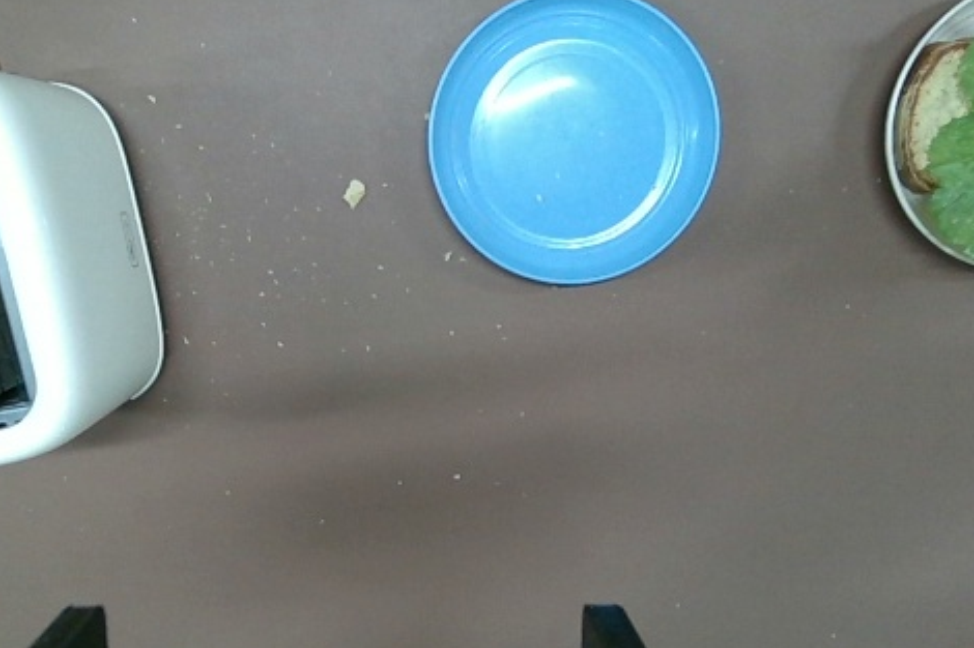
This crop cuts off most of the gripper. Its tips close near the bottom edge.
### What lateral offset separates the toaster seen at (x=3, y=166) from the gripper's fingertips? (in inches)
left: 7.8 in

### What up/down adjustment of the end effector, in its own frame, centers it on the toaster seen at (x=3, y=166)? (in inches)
up: 4.7 in

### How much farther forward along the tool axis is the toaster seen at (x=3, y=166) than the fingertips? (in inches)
10.5 in

